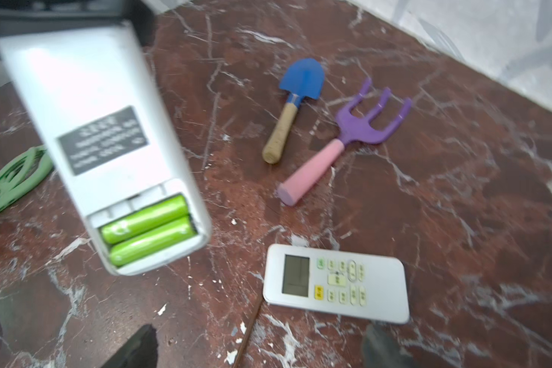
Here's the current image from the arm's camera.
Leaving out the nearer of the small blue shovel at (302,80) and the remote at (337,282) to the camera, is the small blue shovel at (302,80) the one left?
yes
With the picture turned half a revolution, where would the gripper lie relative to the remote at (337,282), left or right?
right
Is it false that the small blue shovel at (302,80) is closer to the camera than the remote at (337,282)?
yes
